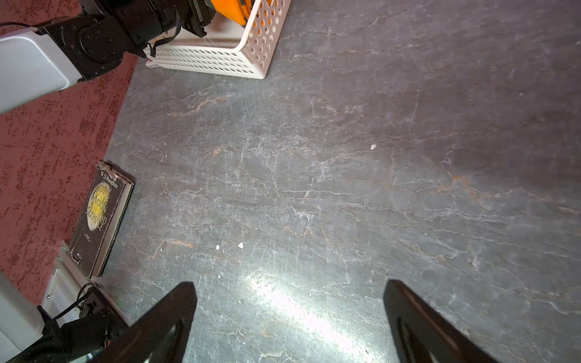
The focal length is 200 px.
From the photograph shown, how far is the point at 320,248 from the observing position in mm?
277

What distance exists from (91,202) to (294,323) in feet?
1.861

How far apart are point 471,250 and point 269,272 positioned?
0.800 feet

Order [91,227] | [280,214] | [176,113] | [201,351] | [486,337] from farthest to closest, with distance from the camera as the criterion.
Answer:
[91,227] > [176,113] > [201,351] > [280,214] > [486,337]

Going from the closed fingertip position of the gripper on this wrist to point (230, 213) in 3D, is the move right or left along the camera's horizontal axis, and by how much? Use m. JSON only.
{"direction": "left", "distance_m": 0.098}

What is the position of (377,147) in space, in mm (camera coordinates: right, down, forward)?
(120, -40, 268)

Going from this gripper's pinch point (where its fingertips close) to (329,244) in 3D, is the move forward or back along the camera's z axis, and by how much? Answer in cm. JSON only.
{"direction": "forward", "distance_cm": 17.8}

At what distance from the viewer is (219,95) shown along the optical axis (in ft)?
1.333

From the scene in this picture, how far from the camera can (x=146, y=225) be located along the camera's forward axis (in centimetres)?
43.8

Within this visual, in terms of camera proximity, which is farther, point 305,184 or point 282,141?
point 282,141

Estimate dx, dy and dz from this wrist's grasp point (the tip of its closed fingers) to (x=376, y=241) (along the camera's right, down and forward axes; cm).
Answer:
(11.0, 2.1, 15.6)

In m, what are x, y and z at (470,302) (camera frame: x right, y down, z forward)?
(0.187, 0.117, 0.207)

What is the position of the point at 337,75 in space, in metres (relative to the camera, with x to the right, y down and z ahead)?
(0.076, -0.146, 0.307)

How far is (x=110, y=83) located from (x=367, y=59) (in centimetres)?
68.7

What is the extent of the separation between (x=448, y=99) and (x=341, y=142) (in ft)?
0.426

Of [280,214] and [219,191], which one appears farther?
[219,191]

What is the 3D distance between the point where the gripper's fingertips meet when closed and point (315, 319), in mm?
212

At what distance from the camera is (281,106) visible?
0.340 m

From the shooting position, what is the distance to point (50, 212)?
544 millimetres

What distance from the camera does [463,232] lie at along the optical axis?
0.715ft

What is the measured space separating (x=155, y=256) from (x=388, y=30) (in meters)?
0.546

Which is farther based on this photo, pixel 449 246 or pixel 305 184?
pixel 305 184

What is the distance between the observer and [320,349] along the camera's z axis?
258 millimetres

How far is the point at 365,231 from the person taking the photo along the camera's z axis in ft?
0.846

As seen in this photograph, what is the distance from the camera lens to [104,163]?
1.771 ft

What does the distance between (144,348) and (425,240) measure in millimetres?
262

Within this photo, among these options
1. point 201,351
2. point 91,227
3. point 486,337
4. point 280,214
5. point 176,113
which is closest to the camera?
point 486,337
